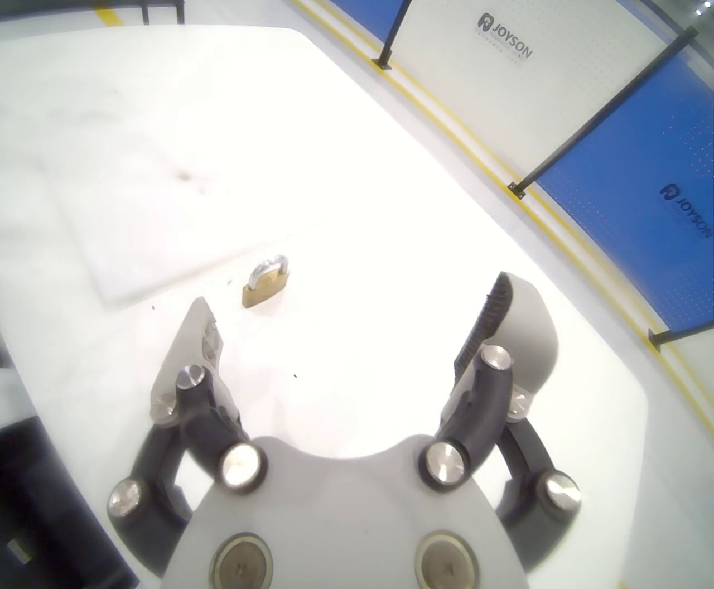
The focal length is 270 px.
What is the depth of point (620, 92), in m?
1.303
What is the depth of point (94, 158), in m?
0.253
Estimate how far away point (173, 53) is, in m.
0.366
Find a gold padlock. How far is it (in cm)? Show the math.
Pixel: (266, 286)
Edges: (242, 294), (288, 266)
Apparent size = √((288 − 242)² + (294 − 266)²) = 54 px
True size ≈ 4.8 cm
Distance from the camera = focal length × true size / apparent size = 270 × 4.8 / 54 = 24.0 cm
